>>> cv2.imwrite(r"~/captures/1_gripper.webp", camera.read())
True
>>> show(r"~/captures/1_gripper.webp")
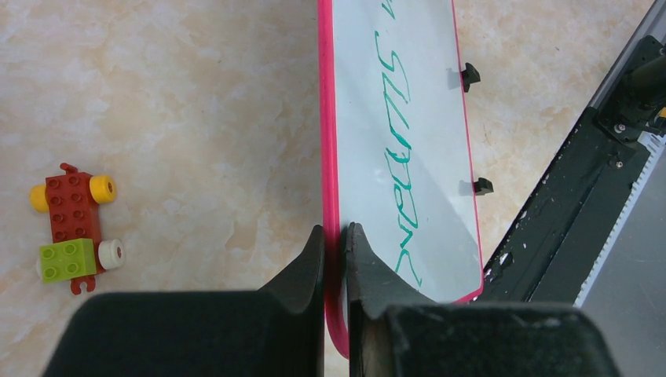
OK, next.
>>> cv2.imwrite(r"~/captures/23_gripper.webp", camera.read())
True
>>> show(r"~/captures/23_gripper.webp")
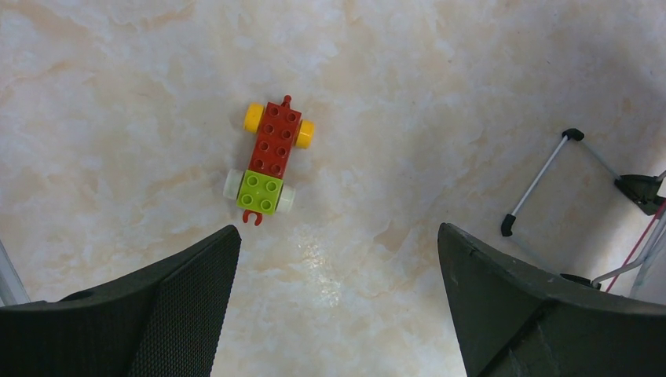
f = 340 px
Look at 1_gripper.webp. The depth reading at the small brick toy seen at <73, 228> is thirty centimetres.
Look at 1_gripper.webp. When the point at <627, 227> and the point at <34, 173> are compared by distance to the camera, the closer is the point at <34, 173>.
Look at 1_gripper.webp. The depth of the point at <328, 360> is thirty-six centimetres.
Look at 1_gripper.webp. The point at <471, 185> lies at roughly thirty-eight centimetres from the camera.
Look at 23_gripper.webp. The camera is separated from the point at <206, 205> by thirty-two centimetres.
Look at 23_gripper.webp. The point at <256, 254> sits thirty-three centimetres from the camera.
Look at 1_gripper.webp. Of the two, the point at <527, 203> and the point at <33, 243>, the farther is the point at <527, 203>.
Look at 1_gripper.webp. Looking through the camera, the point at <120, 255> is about thirty-two centimetres away.
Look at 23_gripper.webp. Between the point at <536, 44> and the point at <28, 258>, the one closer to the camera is the point at <28, 258>.
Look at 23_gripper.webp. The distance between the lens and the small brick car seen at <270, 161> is thirty centimetres.
